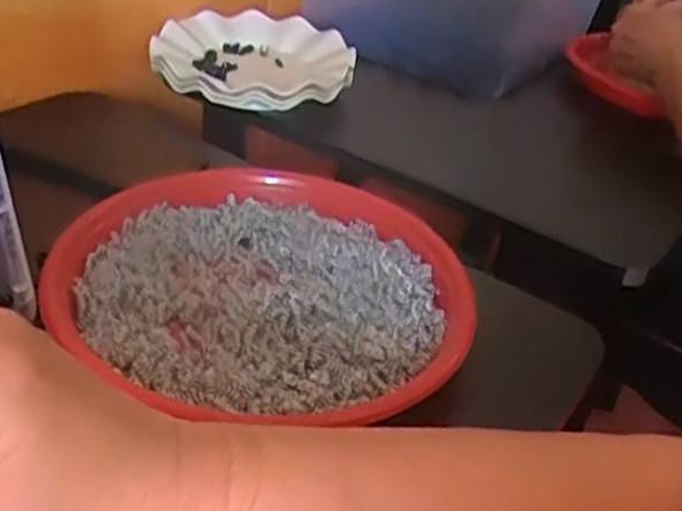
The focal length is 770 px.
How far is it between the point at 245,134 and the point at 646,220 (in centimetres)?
41.6

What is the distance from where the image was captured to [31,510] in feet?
0.67

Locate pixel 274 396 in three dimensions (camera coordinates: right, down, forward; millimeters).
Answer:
(-33, 69, 380)

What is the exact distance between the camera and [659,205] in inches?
29.74

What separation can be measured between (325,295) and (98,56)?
0.34 meters

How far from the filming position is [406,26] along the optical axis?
0.79m

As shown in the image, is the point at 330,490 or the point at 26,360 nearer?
the point at 26,360

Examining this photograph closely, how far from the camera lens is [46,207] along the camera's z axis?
518 mm

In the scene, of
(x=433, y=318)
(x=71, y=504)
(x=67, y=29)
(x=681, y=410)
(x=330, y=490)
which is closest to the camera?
(x=71, y=504)

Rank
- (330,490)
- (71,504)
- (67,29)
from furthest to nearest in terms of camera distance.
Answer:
1. (67,29)
2. (330,490)
3. (71,504)

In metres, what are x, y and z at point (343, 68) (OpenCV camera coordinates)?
(0.002, -0.166, 0.682)

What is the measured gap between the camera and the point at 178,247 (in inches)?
18.78

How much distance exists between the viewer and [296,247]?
482mm

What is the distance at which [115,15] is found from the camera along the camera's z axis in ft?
2.10

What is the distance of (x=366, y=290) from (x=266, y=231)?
93 mm

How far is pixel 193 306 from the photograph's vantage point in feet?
1.43

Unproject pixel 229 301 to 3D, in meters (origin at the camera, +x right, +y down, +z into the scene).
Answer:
(-0.064, 0.026, 0.437)

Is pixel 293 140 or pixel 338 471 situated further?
pixel 293 140

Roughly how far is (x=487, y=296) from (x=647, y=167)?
27.4 centimetres

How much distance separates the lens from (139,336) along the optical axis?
40.3cm

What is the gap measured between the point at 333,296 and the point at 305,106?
27.2 cm

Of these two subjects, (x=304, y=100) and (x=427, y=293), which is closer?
(x=427, y=293)

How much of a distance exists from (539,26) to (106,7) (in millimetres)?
395
